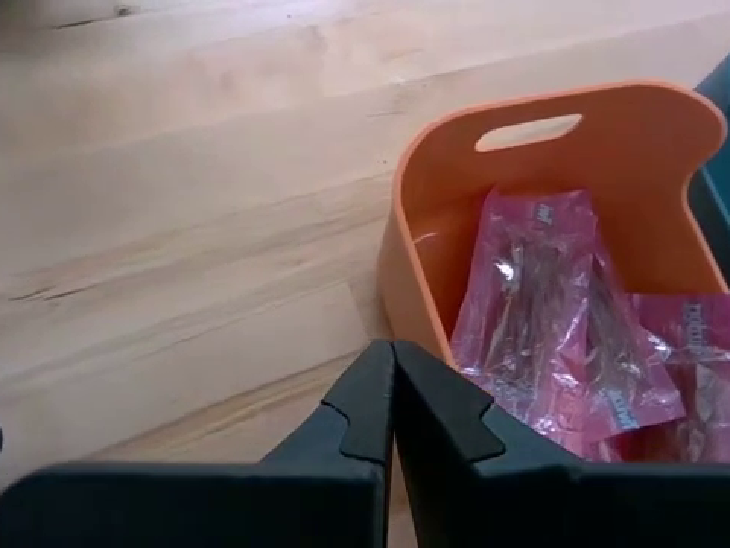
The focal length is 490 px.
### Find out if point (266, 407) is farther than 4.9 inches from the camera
Yes

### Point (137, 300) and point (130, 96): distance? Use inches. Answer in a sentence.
The distance is about 3.8 inches.

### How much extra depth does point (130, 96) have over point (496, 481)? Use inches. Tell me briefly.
6.8 inches, approximately.

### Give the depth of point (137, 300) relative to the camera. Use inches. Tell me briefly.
Estimated at 8.0 inches.

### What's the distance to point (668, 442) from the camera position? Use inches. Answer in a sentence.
I'd say 8.4 inches.

